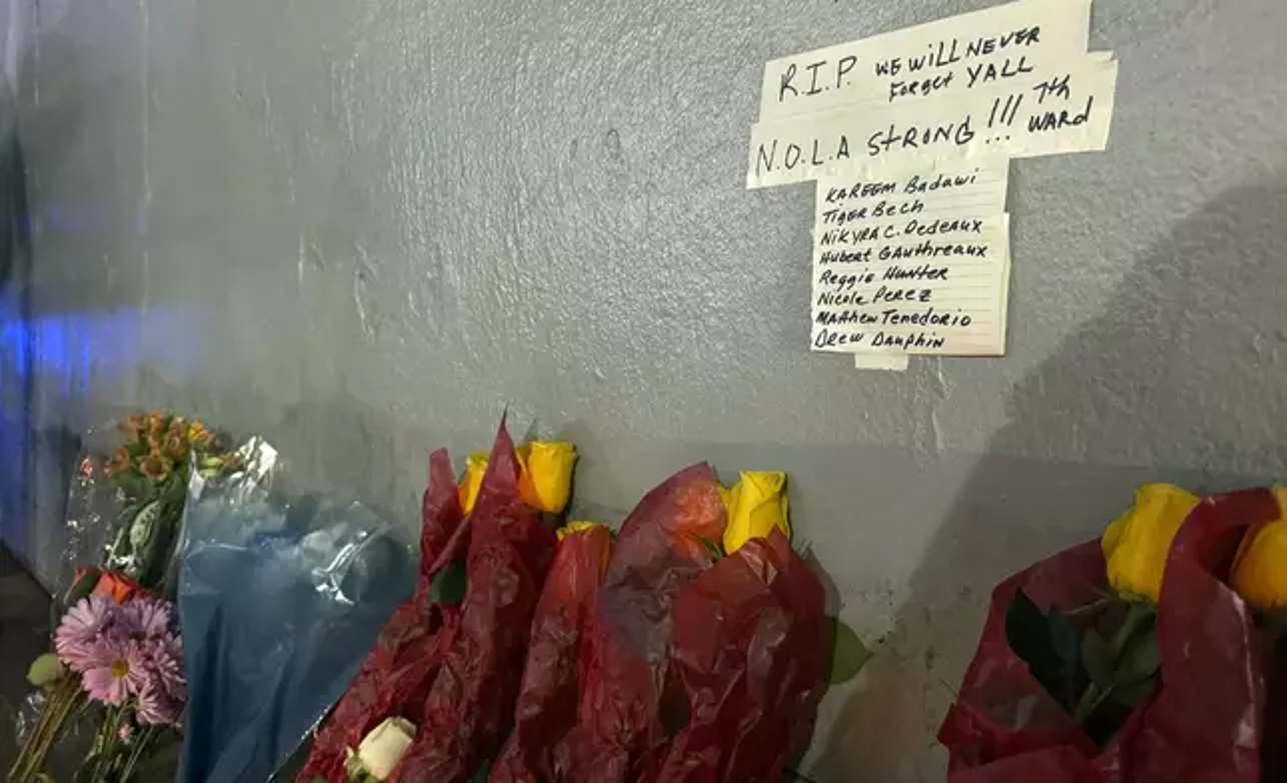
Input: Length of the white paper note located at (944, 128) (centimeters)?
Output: 21.5
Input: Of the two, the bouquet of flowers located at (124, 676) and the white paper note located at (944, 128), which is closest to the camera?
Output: white paper note
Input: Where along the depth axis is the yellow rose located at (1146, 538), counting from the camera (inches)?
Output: 33.4
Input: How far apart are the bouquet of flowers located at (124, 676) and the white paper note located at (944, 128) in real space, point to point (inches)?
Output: 34.7
